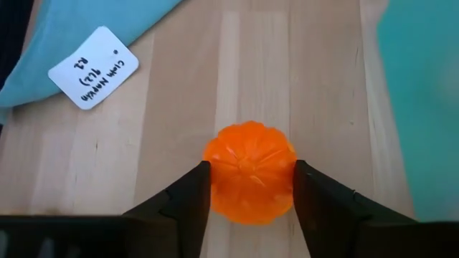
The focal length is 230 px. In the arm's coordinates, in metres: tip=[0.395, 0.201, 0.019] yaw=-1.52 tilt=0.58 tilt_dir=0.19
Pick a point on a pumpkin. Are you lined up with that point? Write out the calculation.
Pumpkin: pixel (251, 156)
Going straight down, the gripper lands at: (253, 171)
Error right in the image ≈ -0.001 m
Error up in the image ≈ 0.007 m
Image right, in the arm's axes = (cos(yaw), sin(yaw)) = (cos(-1.52), sin(-1.52)) = (0.051, -0.999)
Image up, in the arm's axes = (-sin(yaw), cos(yaw)) = (0.999, 0.051)
Move = error right * image right + error up * image up = -0.001 * (0.051, -0.999) + 0.007 * (0.999, 0.051) = (0.007, 0.001) m
Target = tip + move = (0.395, 0.201) + (0.007, 0.001) = (0.402, 0.202) m
Distance to move = sqrt(0.007^2 + 0.001^2) = 0.007 m
Lined up (within 0.02 m)? 0.007 < 0.02, so yes
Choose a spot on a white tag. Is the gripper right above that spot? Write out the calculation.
White tag: pixel (88, 75)
Going straight down, the gripper lands at: (253, 171)
Error right in the image ≈ -0.106 m
Error up in the image ≈ 0.065 m
Image right, in the arm's axes = (cos(yaw), sin(yaw)) = (cos(-1.52), sin(-1.52)) = (0.051, -0.999)
Image up, in the arm's axes = (-sin(yaw), cos(yaw)) = (0.999, 0.051)
Move = error right * image right + error up * image up = -0.106 * (0.051, -0.999) + 0.065 * (0.999, 0.051) = (0.060, 0.109) m
Target = tip + move = (0.395, 0.201) + (0.060, 0.109) = (0.455, 0.310) m
Distance to move = sqrt(0.060^2 + 0.109^2) = 0.124 m
Lined up (within 0.02 m)? 0.124 >= 0.02, so no
